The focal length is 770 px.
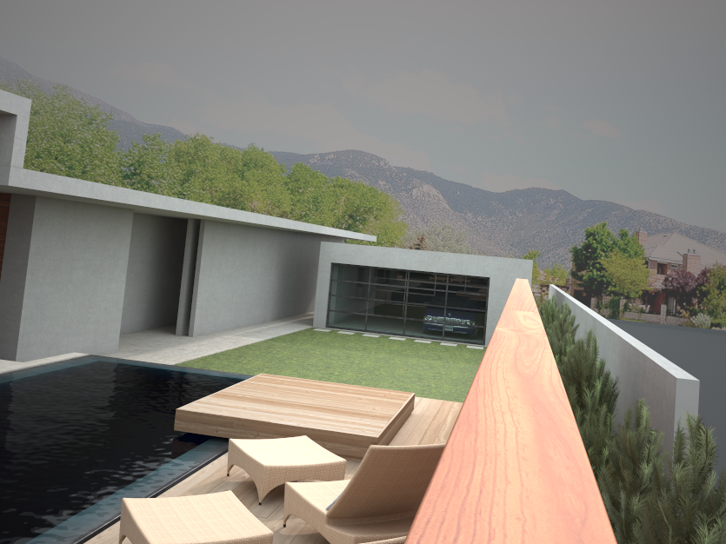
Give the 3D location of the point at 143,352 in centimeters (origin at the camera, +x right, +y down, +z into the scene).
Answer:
(-460, 167, 1641)

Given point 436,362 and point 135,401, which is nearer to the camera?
point 135,401

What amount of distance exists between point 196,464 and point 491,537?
21.5 feet

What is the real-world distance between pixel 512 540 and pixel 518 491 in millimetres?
122

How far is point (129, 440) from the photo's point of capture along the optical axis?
289 inches

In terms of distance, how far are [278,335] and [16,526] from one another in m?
16.7

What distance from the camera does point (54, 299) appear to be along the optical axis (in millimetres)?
13670

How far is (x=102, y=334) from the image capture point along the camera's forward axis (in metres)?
15.4

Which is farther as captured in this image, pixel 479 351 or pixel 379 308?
pixel 379 308

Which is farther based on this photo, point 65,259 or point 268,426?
point 65,259

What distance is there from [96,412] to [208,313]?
12.3m

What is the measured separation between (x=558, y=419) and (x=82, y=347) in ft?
48.7

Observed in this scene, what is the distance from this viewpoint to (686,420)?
3.65m

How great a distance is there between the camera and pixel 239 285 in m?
22.6

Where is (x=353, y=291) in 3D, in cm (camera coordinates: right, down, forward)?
(-31, 62, 2516)

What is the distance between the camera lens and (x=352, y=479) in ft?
15.4

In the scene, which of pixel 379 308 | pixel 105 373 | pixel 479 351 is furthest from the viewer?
pixel 379 308

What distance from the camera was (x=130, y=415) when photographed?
8.27m

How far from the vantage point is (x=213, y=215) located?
16.4 meters

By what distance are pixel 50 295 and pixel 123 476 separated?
322 inches

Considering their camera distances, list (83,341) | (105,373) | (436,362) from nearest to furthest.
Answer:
(105,373)
(83,341)
(436,362)

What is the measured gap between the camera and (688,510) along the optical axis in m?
3.50

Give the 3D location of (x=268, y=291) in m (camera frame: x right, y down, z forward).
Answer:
(-3.08, 0.62, 25.20)
